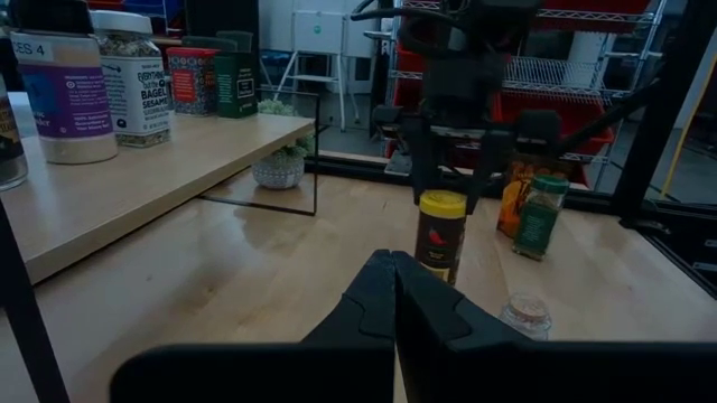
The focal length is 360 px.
A ruler laid along the green-lidded jar at 541,208 would read about 11.0 cm.
distance from the white-lidded spice jar at 132,68 to the green-lidded jar at 541,208 is roughly 46.5 cm
Seen from the camera, of the white-lidded spice jar at 132,68 and the green-lidded jar at 541,208 the further one is the green-lidded jar.
